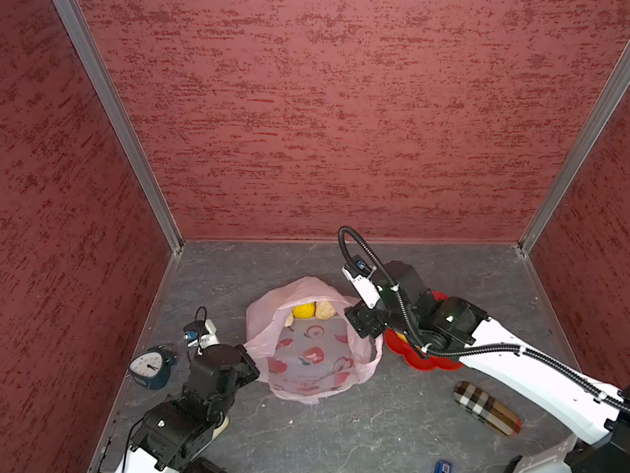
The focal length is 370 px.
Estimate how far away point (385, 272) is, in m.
0.521
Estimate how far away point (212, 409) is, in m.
0.540
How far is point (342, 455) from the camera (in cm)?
81.8
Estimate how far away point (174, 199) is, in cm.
114.3
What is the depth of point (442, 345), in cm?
50.6
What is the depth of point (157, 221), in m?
1.163
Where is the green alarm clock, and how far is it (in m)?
(151, 367), 0.899 m
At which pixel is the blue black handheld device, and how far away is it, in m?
(444, 469), 0.767 m
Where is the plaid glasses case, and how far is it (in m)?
(500, 417), 0.842 m
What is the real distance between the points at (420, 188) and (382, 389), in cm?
59.4
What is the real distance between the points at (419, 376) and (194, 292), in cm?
69.6
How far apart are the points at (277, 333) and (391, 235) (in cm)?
61.0
